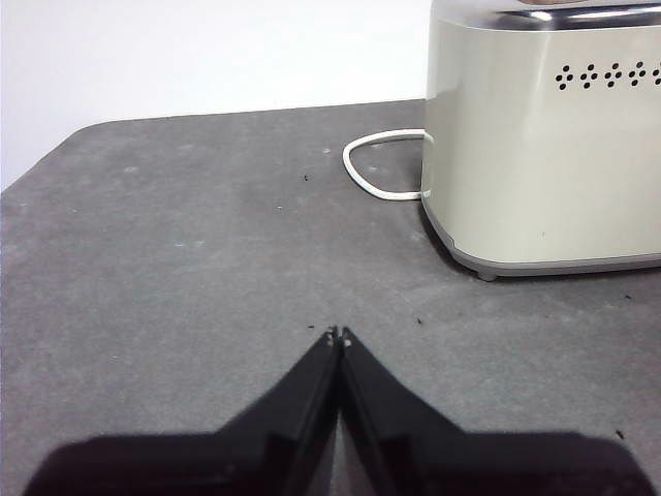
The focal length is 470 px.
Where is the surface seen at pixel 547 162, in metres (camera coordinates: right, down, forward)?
(0.126, -0.051, 0.282)

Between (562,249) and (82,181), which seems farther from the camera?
(82,181)

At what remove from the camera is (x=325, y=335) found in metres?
0.123

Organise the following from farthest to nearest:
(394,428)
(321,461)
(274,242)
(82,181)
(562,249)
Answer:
(82,181) → (274,242) → (562,249) → (321,461) → (394,428)

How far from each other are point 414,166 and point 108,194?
0.342m

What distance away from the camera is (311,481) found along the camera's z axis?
8.9 cm

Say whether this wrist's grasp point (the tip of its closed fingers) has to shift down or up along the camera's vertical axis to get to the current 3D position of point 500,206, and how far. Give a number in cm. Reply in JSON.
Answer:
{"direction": "up", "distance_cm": 5.4}

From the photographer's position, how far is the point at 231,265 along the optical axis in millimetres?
387

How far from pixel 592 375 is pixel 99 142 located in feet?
2.200

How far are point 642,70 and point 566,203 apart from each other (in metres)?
0.083

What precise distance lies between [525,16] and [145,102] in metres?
0.645

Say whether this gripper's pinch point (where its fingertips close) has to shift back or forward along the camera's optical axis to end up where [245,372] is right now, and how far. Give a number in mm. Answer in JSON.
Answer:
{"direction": "forward", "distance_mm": 153}

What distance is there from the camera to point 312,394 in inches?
3.61

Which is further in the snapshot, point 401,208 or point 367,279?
point 401,208

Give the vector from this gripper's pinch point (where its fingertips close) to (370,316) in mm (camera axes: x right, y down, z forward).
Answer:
(22, 20, 190)

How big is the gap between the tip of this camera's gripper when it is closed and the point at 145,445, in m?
0.080

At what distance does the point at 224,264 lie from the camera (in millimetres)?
389

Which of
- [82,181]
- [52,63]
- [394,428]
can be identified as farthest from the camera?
[52,63]

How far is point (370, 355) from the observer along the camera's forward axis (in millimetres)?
112

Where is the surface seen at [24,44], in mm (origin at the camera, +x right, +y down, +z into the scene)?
(-455, -295, 678)

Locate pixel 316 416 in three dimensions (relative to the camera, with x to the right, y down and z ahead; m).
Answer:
(-0.004, 0.032, 0.090)

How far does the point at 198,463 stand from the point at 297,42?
2.436ft

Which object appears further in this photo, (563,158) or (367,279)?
(367,279)

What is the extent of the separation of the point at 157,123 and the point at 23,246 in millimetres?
351

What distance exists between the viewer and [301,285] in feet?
1.173

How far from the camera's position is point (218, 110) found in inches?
29.84

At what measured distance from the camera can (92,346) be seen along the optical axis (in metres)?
0.313
